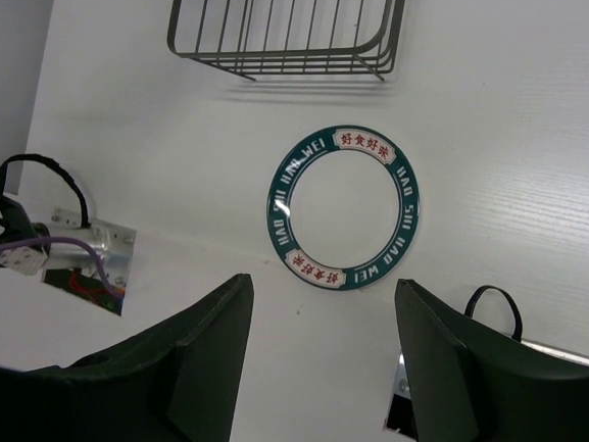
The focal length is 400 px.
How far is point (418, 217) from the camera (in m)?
0.398
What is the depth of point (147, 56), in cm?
60.3
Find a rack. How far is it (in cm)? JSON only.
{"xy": [246, 27], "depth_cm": 52.4}
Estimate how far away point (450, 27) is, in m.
0.410
